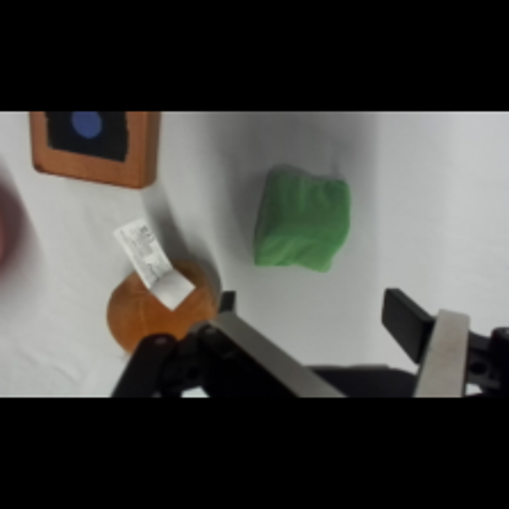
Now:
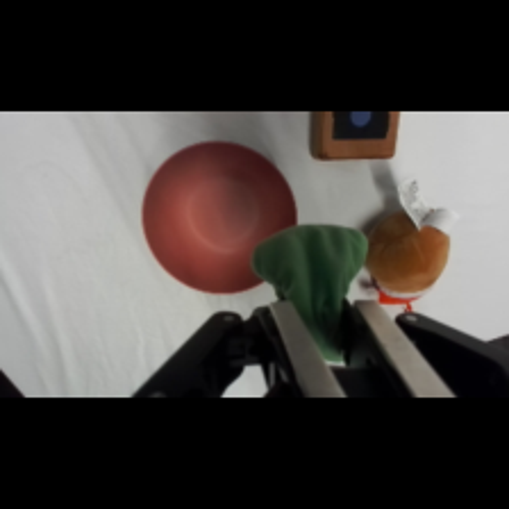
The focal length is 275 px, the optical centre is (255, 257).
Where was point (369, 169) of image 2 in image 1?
[140, 198]
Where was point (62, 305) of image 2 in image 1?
out of view
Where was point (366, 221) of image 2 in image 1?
hidden
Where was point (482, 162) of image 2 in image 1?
hidden
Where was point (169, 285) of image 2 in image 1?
out of view
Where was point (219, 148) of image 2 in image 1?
out of view
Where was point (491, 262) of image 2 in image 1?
[298, 339]
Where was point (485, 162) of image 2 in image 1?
hidden
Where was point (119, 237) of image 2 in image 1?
out of view
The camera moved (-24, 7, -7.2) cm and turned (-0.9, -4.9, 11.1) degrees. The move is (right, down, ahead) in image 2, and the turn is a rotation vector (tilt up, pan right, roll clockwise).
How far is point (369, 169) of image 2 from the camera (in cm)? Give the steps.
In image 1: (140, 198)
Lens distortion: small
Corrected for the turn = (140, 198) rotated by (0.9, 4.9, -11.1) degrees = (157, 216)
Shift in x = 157 - 369 = -212 px
Pixels from centre = 157 - 255 = -98 px
Depth = (focal length * move right - pixels from centre * move ahead) / shift = (275 * (-24) - (-98) * (-7.2)) / (-212) = (-6600 - 705.6) / (-212) = -7305.6 / (-212) = 34.5 cm
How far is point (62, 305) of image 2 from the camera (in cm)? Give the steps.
In image 1: out of view, so can't triangulate
Depth by eye ≈ 39.9 cm
